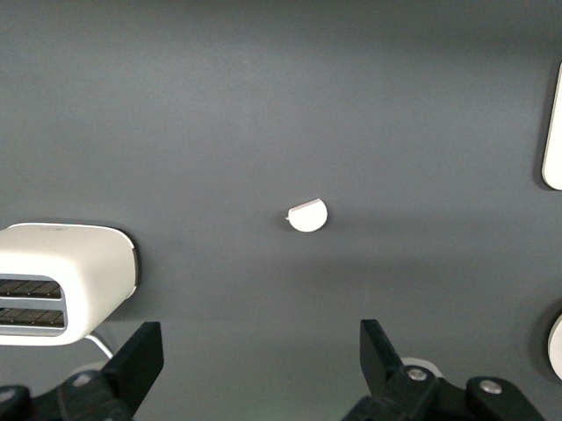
distance, fingertips to the bun - 39.6 cm
